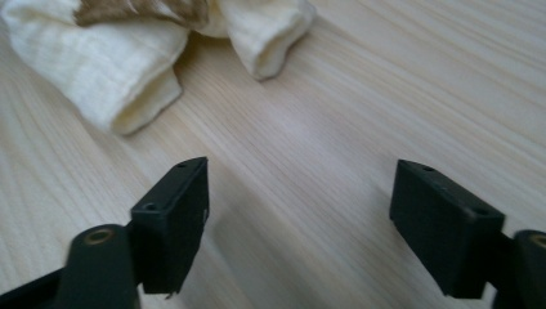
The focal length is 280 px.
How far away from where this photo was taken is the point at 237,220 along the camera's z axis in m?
0.110

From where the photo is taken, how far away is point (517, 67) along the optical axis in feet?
0.425

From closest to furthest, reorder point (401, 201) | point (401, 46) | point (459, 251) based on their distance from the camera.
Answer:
point (459, 251) < point (401, 201) < point (401, 46)

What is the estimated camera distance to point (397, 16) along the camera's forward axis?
148mm

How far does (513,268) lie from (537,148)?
0.085 meters

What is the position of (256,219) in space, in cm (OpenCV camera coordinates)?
(-0.6, 2.5, 10.9)

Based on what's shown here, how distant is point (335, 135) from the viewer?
4.79 inches

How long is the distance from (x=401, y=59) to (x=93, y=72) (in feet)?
0.469

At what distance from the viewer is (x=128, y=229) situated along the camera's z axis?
0.206 feet

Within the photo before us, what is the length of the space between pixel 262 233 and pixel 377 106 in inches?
3.00

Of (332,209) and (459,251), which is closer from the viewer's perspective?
(459,251)

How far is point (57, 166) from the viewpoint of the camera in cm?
12.6

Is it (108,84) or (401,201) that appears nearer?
(401,201)

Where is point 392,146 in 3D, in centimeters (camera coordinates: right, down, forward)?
(5.1, -0.4, 11.8)

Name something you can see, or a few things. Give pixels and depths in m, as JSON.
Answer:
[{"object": "cloth", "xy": [110, 66], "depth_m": 0.121}]

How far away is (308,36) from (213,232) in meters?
0.109

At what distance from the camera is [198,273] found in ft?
0.337

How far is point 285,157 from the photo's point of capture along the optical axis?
119 millimetres
